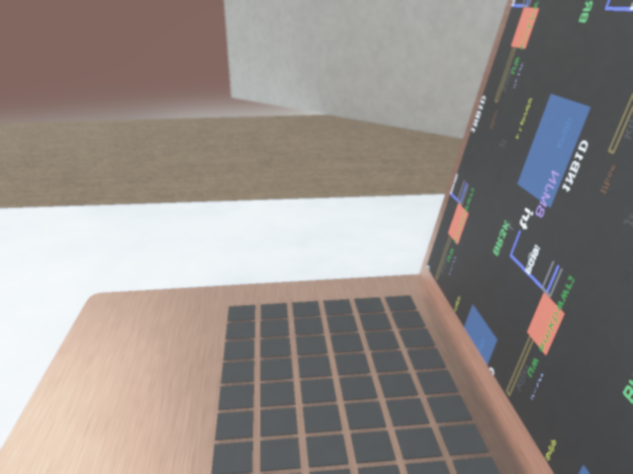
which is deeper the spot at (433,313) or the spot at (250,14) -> spot at (250,14)
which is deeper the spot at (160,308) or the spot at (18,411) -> spot at (160,308)
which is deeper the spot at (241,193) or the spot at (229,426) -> spot at (241,193)
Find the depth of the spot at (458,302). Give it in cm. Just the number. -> 30.9
